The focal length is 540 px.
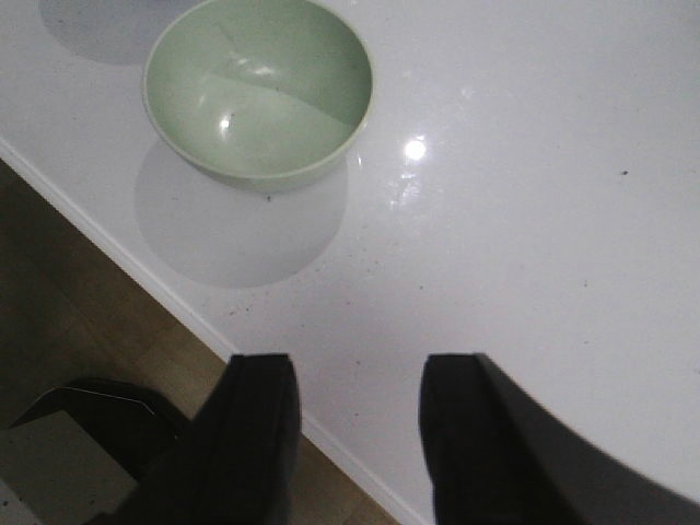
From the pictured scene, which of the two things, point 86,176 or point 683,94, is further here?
point 683,94

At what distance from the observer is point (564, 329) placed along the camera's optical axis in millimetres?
333

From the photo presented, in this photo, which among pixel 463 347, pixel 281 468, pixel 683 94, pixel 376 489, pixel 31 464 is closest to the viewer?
pixel 281 468

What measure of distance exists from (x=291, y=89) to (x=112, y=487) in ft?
2.17

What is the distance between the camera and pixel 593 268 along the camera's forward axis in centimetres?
35.0

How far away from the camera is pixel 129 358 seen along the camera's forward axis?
1044 mm

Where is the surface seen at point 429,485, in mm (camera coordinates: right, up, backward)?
(45, -128, -295)

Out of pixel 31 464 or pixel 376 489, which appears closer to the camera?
pixel 376 489

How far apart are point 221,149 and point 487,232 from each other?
0.18 metres

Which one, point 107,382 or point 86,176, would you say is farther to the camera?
point 107,382

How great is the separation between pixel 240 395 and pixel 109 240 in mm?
272

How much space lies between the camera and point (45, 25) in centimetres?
39.1

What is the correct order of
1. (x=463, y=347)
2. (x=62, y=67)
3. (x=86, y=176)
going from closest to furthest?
1. (x=463, y=347)
2. (x=86, y=176)
3. (x=62, y=67)

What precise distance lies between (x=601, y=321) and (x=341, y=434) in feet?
0.57

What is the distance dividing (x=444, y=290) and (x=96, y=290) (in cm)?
94.0

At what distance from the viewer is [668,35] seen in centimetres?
43.1

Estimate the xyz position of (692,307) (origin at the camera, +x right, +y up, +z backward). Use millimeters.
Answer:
(219, -37, -344)

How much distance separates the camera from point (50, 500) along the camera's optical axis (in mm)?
651

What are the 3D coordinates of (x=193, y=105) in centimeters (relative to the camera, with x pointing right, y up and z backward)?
(-9.8, 9.2, -34.6)

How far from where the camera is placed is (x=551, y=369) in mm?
323

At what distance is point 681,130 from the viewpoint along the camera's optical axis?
396 millimetres

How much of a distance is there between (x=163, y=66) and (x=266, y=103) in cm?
7.1

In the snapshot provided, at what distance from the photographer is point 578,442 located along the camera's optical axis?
0.264ft
